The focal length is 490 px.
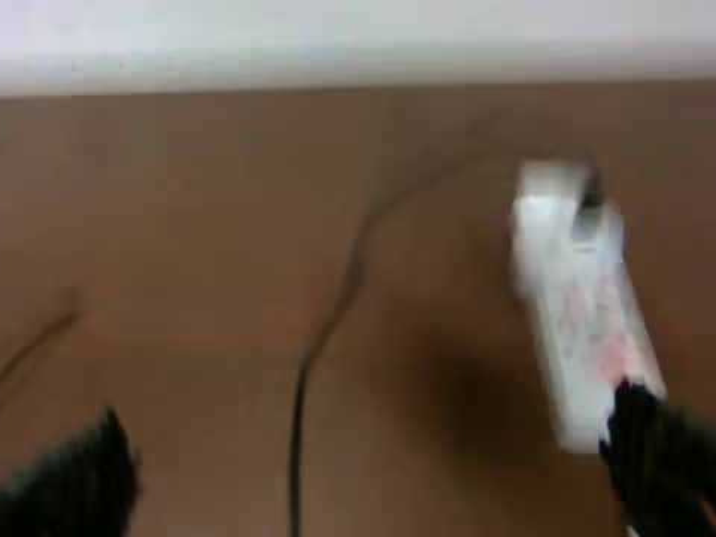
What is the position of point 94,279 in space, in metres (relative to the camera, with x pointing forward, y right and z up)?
(0.411, -0.225, -0.009)

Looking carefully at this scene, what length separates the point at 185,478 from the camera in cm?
31.4

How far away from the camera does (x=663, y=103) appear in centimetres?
49.6

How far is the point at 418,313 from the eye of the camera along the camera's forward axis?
0.37 metres

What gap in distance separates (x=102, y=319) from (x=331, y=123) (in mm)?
291

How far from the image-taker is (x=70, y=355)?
37.0 centimetres

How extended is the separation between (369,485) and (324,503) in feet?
0.10

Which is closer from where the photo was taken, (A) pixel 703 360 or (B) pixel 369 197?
(A) pixel 703 360

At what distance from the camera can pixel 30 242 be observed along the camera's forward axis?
0.44m

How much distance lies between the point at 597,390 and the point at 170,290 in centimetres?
32.6

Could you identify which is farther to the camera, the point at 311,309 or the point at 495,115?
the point at 495,115

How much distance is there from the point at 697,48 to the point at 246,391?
0.59m

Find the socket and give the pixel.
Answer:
(578, 322)

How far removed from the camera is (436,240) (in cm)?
41.2

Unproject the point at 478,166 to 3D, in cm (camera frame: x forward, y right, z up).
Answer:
(46.0, 11.4, 9.7)

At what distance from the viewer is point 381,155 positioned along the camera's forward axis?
18.74 inches

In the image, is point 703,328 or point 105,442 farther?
point 703,328

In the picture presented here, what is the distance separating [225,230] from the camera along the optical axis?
1.420 feet
